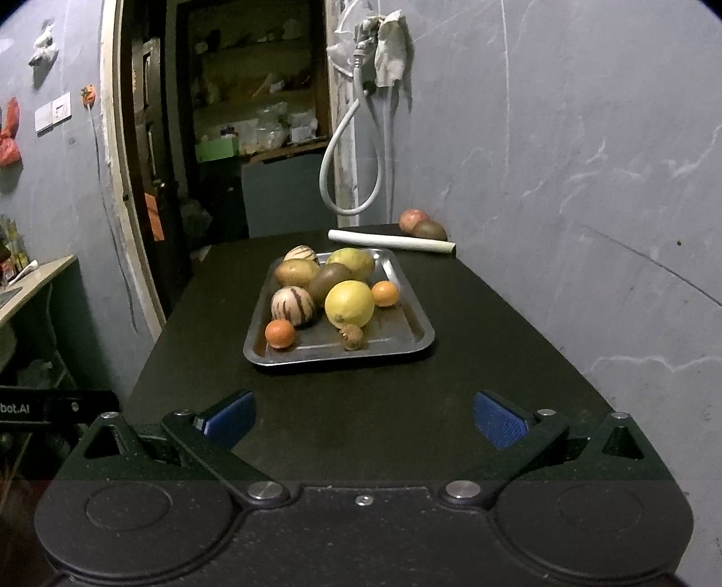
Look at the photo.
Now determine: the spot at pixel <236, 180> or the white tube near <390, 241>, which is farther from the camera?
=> The spot at pixel <236, 180>
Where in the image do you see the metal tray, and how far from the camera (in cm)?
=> <406, 341>, 36.9 cm
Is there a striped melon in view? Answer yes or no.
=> Yes
